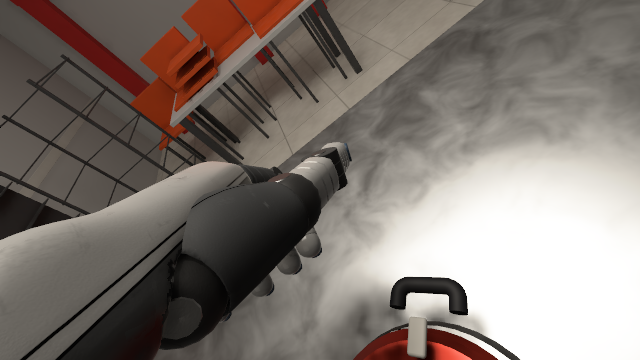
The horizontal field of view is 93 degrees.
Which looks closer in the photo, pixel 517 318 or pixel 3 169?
pixel 517 318

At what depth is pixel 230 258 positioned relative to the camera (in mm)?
101

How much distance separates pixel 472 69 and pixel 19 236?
44.2 cm

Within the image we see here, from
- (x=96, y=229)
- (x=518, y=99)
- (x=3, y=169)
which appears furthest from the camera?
(x=3, y=169)

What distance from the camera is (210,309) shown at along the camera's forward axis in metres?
0.094

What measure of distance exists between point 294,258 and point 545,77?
320mm

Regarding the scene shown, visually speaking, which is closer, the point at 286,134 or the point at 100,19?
the point at 286,134

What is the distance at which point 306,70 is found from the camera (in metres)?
2.811

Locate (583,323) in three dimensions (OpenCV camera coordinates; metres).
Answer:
(0.174, 0.095, 0.200)

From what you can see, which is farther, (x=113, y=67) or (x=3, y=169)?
(x=113, y=67)

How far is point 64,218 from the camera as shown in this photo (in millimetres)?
2066

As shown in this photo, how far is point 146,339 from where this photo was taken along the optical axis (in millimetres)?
77

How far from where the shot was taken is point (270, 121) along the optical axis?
8.641 ft

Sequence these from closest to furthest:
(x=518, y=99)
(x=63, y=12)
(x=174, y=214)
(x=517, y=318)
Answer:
1. (x=174, y=214)
2. (x=517, y=318)
3. (x=518, y=99)
4. (x=63, y=12)

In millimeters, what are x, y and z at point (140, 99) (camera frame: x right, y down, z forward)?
(-1480, -664, 2507)

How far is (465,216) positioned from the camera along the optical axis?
0.286m

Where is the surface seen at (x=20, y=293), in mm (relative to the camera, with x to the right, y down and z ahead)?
(-60, 23, 61)

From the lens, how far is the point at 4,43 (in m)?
2.851

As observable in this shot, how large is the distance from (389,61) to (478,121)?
1.949 metres

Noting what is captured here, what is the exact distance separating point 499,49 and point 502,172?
0.189 metres

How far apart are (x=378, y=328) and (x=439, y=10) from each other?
2392 mm

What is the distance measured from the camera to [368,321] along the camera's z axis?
28.2 cm

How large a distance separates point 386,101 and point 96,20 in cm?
378.1
